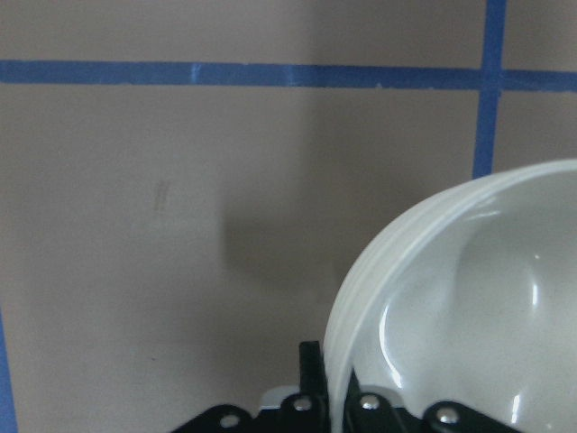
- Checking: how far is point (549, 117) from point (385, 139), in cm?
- Approximately 8.4 cm.
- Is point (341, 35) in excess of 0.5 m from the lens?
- No.
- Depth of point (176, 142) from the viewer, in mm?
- Approximately 193 mm.
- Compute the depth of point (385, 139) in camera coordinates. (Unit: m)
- Approximately 0.202 m.
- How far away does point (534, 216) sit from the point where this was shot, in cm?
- Approximately 17.3 cm.
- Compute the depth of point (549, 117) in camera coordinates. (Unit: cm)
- Approximately 20.7 cm.
